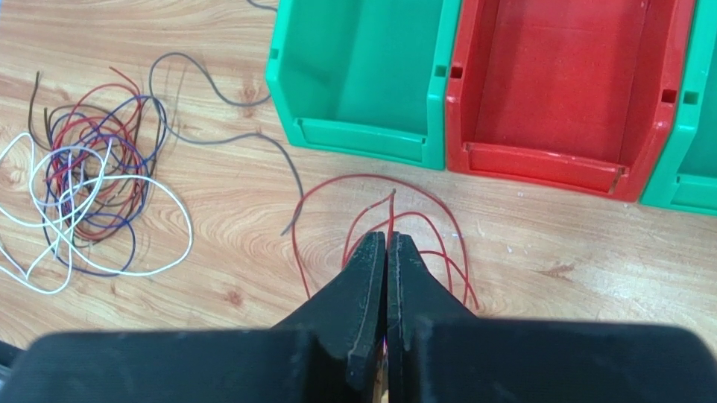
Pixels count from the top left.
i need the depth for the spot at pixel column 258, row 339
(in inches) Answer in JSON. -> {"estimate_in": 1.4}
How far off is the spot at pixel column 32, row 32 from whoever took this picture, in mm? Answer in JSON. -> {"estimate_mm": 504}
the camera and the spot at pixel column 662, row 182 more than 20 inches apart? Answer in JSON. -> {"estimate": false}
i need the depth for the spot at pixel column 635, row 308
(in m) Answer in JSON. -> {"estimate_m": 0.311}
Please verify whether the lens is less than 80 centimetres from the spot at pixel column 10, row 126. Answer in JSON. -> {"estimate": true}
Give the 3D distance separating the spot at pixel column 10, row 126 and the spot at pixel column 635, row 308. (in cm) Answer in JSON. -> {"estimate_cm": 59.9}
